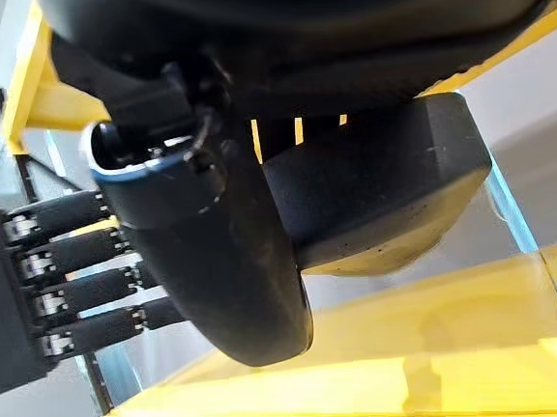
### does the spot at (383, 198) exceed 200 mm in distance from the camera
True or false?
False

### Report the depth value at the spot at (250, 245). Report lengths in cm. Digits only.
6.7

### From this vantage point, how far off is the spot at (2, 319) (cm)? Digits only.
14.3

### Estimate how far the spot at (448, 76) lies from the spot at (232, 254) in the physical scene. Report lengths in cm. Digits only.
5.8

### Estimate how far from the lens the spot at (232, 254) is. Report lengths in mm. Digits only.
66

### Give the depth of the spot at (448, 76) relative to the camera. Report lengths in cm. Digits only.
5.8

